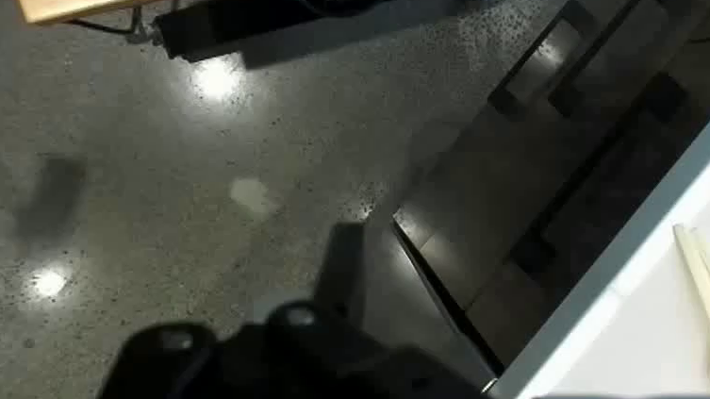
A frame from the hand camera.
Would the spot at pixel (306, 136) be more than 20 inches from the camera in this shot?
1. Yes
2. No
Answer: 1
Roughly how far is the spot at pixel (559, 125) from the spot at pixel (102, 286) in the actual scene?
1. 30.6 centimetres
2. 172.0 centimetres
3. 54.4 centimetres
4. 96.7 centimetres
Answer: 4
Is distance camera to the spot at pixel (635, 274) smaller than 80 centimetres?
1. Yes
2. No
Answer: 1
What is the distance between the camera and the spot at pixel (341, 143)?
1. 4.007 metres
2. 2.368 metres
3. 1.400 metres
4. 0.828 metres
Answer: 3
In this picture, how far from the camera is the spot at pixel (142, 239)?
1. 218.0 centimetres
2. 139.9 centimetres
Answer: 2
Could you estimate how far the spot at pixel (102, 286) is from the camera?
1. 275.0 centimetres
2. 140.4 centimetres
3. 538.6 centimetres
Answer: 2
